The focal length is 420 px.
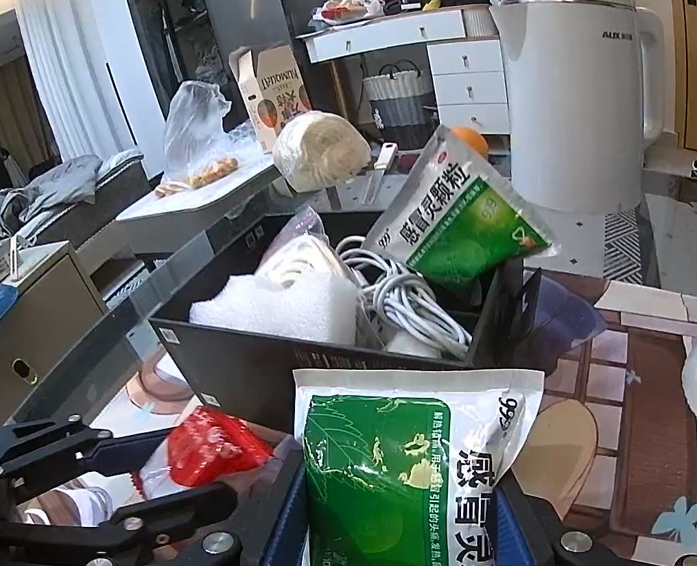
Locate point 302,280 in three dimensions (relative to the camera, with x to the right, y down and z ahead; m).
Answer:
(-0.020, -0.001, 0.186)

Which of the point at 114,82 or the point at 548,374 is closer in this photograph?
the point at 548,374

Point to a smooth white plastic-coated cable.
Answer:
(411, 303)

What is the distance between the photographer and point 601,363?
0.202 meters

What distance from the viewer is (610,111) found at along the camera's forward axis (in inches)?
11.89

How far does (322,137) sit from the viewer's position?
0.534 meters

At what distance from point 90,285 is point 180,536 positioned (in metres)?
0.724

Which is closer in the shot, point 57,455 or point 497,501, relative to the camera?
point 497,501

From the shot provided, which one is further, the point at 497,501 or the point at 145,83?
the point at 145,83

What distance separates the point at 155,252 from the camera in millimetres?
1256

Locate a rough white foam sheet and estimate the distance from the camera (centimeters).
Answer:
(274,303), 18.9 centimeters

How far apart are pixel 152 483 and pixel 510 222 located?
19.4 cm

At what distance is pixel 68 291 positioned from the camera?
657 mm

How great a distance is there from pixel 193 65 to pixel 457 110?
1834mm

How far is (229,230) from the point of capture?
52.7cm

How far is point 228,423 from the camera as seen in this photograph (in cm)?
17.7

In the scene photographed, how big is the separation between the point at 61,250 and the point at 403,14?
1780 mm

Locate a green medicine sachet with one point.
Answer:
(411, 488)

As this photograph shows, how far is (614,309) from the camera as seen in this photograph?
23.5cm

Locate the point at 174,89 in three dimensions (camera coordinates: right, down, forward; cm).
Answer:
(-125.7, -142.7, 262.3)
